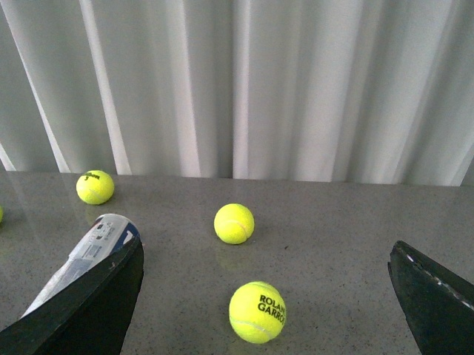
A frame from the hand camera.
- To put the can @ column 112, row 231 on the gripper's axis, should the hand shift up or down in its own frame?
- down
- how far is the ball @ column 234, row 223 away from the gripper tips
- around 37.3 cm
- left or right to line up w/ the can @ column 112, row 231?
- left
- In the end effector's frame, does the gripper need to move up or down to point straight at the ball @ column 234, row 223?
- down
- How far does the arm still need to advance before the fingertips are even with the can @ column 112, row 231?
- around 22.2 cm
